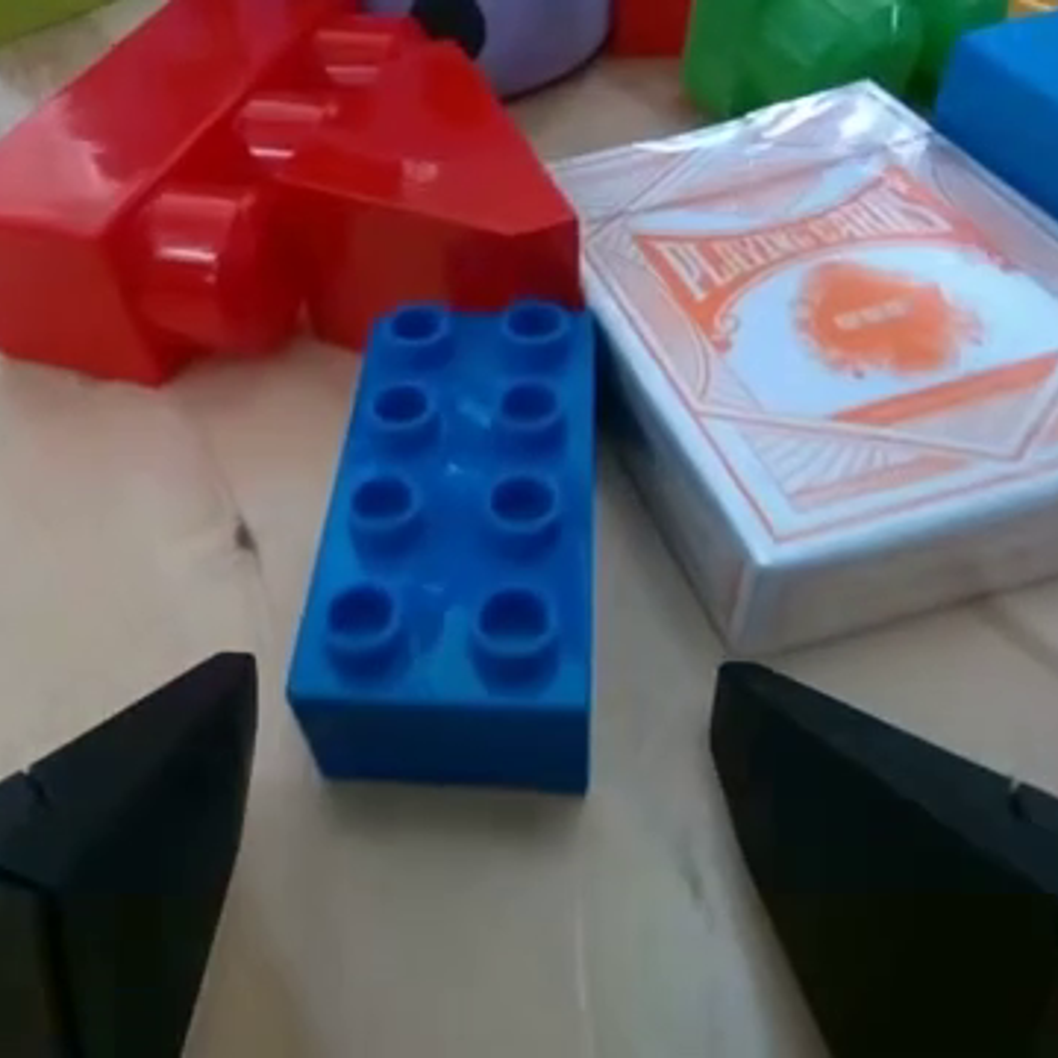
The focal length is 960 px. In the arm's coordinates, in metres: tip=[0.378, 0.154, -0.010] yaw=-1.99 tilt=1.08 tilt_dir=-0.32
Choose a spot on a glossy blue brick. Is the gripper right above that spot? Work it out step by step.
Glossy blue brick: pixel (451, 548)
Where the gripper would land: (490, 697)
Error right in the image ≈ -0.003 m
Error up in the image ≈ 0.014 m
Image right, in the arm's axes = (cos(yaw), sin(yaw)) = (cos(-1.99), sin(-1.99)) = (-0.407, -0.913)
Image up, in the arm's axes = (-sin(yaw), cos(yaw)) = (0.913, -0.407)
Move = error right * image right + error up * image up = -0.003 * (-0.407, -0.913) + 0.014 * (0.913, -0.407) = (0.014, -0.003) m
New position = tip + move = (0.378, 0.154) + (0.014, -0.003) = (0.392, 0.151) m
Distance to move = sqrt(0.014^2 + (-0.003)^2) = 0.014 m
Lined up (within 0.02 m)? 0.014 < 0.02, so yes
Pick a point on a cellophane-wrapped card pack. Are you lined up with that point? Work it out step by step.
Cellophane-wrapped card pack: pixel (912, 342)
Where the gripper would land: (490, 697)
Error right in the image ≈ 0.058 m
Error up in the image ≈ 0.042 m
Image right, in the arm's axes = (cos(yaw), sin(yaw)) = (cos(-1.99), sin(-1.99)) = (-0.407, -0.913)
Image up, in the arm's axes = (-sin(yaw), cos(yaw)) = (0.913, -0.407)
Move = error right * image right + error up * image up = 0.058 * (-0.407, -0.913) + 0.042 * (0.913, -0.407) = (0.015, -0.070) m
New position = tip + move = (0.378, 0.154) + (0.015, -0.070) = (0.393, 0.084) m
Distance to move = sqrt(0.015^2 + (-0.070)^2) = 0.072 m
Lined up (within 0.02 m)? 0.072 >= 0.02, so no
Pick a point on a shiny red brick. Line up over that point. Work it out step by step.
Shiny red brick: pixel (236, 177)
Where the gripper would land: (490, 697)
Error right in the image ≈ -0.038 m
Error up in the image ≈ 0.097 m
Image right, in the arm's axes = (cos(yaw), sin(yaw)) = (cos(-1.99), sin(-1.99)) = (-0.407, -0.913)
Image up, in the arm's axes = (-sin(yaw), cos(yaw)) = (0.913, -0.407)
Move = error right * image right + error up * image up = -0.038 * (-0.407, -0.913) + 0.097 * (0.913, -0.407) = (0.104, -0.005) m
New position = tip + move = (0.378, 0.154) + (0.104, -0.005) = (0.482, 0.149) m
Distance to move = sqrt(0.104^2 + (-0.005)^2) = 0.104 m
Lined up before moving (within 0.02 m)? 0.104 >= 0.02, so no
